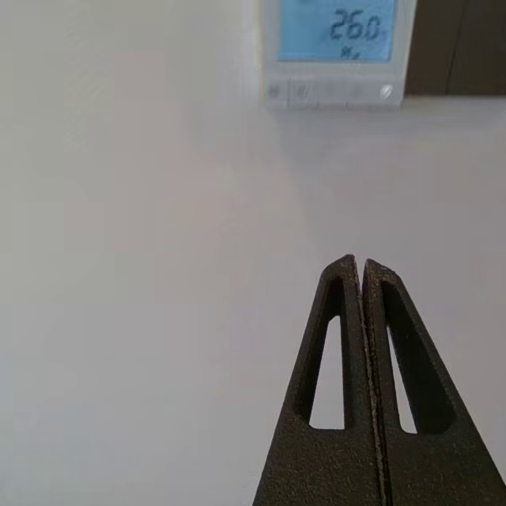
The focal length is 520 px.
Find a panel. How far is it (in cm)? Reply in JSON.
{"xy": [337, 52], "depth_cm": 27.7}
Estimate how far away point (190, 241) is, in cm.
35.0
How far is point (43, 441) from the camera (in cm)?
44.8
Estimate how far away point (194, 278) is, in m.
0.369
